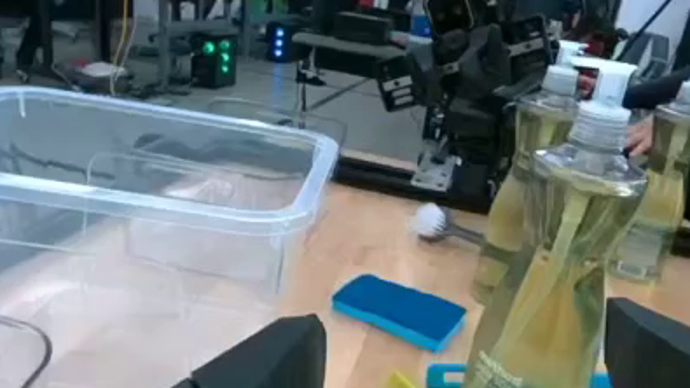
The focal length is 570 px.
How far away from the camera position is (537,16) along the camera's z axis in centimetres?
54.7

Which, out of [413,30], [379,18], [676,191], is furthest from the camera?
[413,30]

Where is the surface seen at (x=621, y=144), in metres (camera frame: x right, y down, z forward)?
(0.142, -0.026, 0.278)

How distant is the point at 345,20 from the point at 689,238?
31.27 inches

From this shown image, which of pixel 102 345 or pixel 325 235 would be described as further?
pixel 325 235

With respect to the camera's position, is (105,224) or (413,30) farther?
(413,30)

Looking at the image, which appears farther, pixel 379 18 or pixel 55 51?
pixel 55 51

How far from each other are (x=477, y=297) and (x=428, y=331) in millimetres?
101

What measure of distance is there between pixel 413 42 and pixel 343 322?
3.212 feet

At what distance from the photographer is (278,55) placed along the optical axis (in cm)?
541.4

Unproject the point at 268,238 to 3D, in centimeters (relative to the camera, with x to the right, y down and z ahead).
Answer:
(-3.6, 2.2, 27.8)

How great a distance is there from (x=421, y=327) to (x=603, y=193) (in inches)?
9.02

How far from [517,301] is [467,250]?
0.326 metres

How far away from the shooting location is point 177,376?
328 mm

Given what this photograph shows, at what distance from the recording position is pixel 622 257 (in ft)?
2.026

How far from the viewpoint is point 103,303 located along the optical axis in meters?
0.301

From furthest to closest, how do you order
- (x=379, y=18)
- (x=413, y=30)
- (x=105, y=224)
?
(x=413, y=30) → (x=379, y=18) → (x=105, y=224)

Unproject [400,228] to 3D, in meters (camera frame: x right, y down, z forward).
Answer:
(0.069, 0.041, 0.679)

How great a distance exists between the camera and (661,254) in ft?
1.975

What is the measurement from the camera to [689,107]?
1.837 ft

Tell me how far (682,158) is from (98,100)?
1.832 feet

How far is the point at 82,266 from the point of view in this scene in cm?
29.3

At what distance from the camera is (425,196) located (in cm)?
77.5
